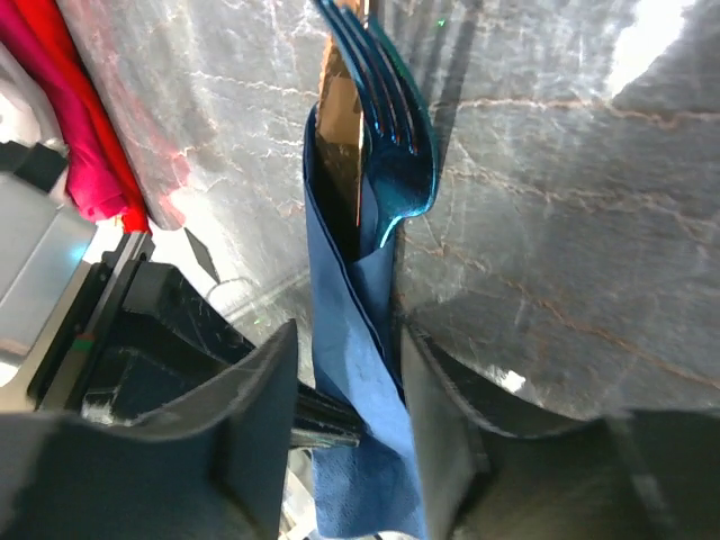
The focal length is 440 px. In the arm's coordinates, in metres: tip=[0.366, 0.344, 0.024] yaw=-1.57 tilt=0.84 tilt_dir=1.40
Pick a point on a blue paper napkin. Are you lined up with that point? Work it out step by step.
Blue paper napkin: pixel (368, 483)
Where the gripper would land if it went straight down: (369, 320)
Error right in the picture: about 0.011 m
Error up in the picture: about -0.102 m
Picture right, in the arm's axes = (cos(yaw), sin(yaw)) = (cos(-1.57), sin(-1.57)) = (0.001, -1.000)
Picture up, in the arm's axes = (-sin(yaw), cos(yaw)) = (1.000, 0.001)
Move = error right * picture right + error up * picture up = 0.011 * (0.001, -1.000) + (-0.102) * (1.000, 0.001) = (-0.102, -0.011) m
New position = tip + move = (0.366, 0.344) + (-0.102, -0.011) = (0.264, 0.333) m
Length of the move = sqrt((-0.102)^2 + (-0.011)^2) = 0.103 m
Lined up (within 0.02 m)? 0.103 >= 0.02, so no
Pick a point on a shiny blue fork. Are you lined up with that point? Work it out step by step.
Shiny blue fork: pixel (401, 173)
Where the gripper would land if it went straight down: (369, 320)
Error right in the picture: about 0.007 m
Error up in the picture: about 0.059 m
Picture right, in the arm's axes = (cos(yaw), sin(yaw)) = (cos(-1.57), sin(-1.57)) = (0.001, -1.000)
Picture up, in the arm's axes = (-sin(yaw), cos(yaw)) = (1.000, 0.001)
Move = error right * picture right + error up * picture up = 0.007 * (0.001, -1.000) + 0.059 * (1.000, 0.001) = (0.059, -0.007) m
New position = tip + move = (0.366, 0.344) + (0.059, -0.007) = (0.425, 0.337) m
Length of the move = sqrt(0.059^2 + (-0.007)^2) = 0.059 m
Lined up (within 0.02 m)? 0.059 >= 0.02, so no
